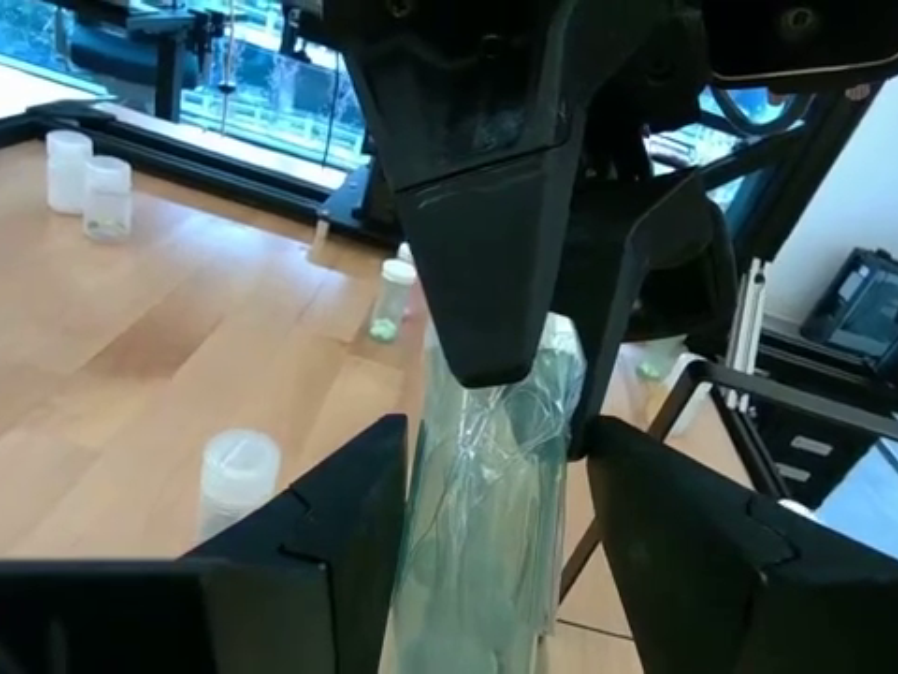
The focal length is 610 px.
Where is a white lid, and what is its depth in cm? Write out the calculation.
Position in the image: (242, 455)
Edge pixels: (237, 507), (243, 428)
Apparent size = √((243 - 237)² + (507 - 428)²) = 79 px
Physical size ≈ 3.5 cm
Distance from the camera = focal length · physical size / apparent size = 610 · 3.5 / 79 = 27.0 cm
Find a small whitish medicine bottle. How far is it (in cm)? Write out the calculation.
Position in the image: (68, 146)
Edge pixels: (69, 131), (69, 214)
Apparent size = 214 - 131 = 83 px
Physical size ≈ 6.7 cm
Distance from the camera = focal length · physical size / apparent size = 610 · 6.7 / 83 = 49.2 cm
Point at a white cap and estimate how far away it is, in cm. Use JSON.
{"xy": [109, 171], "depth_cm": 47.8}
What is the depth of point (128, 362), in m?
0.38
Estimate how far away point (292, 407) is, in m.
0.39
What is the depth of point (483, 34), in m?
0.11
